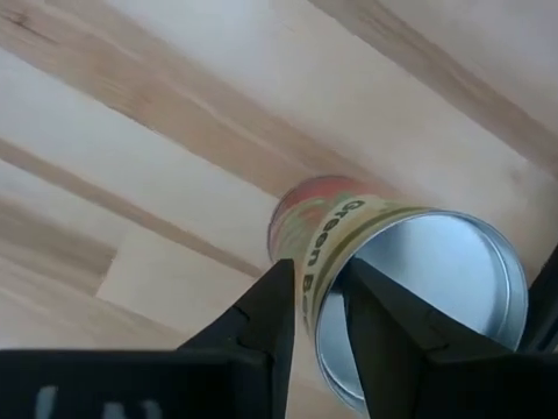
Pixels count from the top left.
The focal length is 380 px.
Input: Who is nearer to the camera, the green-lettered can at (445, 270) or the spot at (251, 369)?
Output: The spot at (251, 369), it seems.
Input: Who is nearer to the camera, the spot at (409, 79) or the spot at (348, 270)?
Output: The spot at (348, 270), it seems.
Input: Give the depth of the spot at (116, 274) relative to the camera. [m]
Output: 0.196 m or so.
